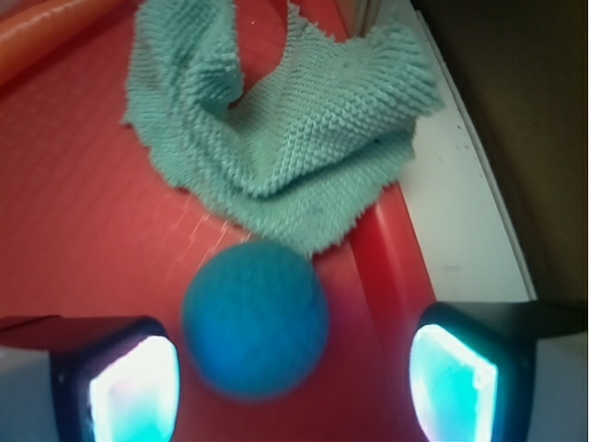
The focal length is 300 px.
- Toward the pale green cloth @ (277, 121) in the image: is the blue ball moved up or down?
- Up.
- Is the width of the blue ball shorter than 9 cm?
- Yes.
